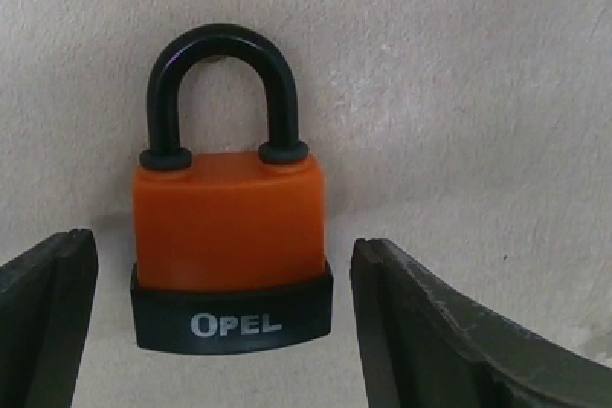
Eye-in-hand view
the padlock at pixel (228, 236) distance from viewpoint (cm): 14.0
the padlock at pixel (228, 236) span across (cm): 4.1
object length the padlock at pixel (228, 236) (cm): 7.2
